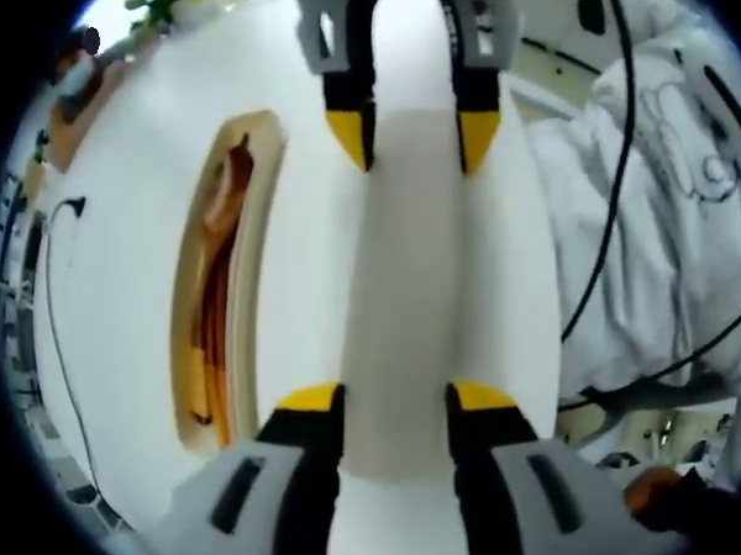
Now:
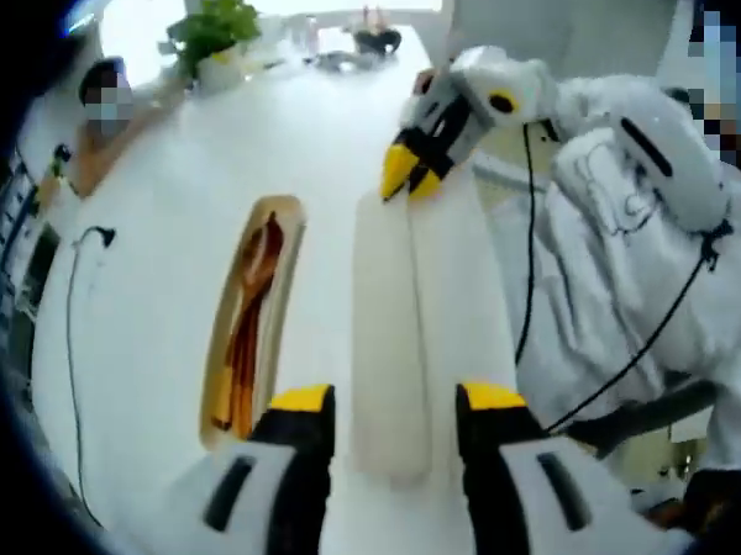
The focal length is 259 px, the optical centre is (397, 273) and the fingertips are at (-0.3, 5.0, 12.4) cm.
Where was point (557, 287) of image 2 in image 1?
[611, 245]
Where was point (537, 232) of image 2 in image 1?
[586, 169]
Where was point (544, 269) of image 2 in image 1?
[593, 218]
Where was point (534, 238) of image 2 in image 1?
[582, 176]
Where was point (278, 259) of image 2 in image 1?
[247, 192]
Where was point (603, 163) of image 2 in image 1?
[676, 107]
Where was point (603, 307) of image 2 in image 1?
[662, 281]
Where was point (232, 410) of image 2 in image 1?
[210, 400]
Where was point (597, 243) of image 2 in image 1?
[662, 200]
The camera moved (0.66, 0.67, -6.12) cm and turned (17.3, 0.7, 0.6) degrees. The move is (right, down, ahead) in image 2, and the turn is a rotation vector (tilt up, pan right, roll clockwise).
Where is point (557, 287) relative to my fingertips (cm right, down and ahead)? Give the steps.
In image 1: (611, 245)
Lens distortion: too large to triangulate
Estimated depth: about 20.2 cm
Right of the camera: about 14.6 cm
Down from the camera: about 1.3 cm
From the fingertips = (right, down, depth) - fingertips = (14.6, 1.3, 20.2) - (-0.3, 5.0, 12.4) = (14.9, -3.7, 7.8) cm
Would the fingertips close on that exact spot? no
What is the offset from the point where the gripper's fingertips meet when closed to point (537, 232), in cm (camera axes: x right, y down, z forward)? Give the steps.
In image 1: (586, 169)
Lens distortion: too large to triangulate
Estimated depth: about 23.8 cm
Right of the camera: about 14.6 cm
Down from the camera: about -4.2 cm
From the fingertips = (right, down, depth) - fingertips = (14.6, -4.2, 23.8) - (-0.3, 5.0, 12.4) = (14.9, -9.2, 11.4) cm
Would the fingertips close on that exact spot? no
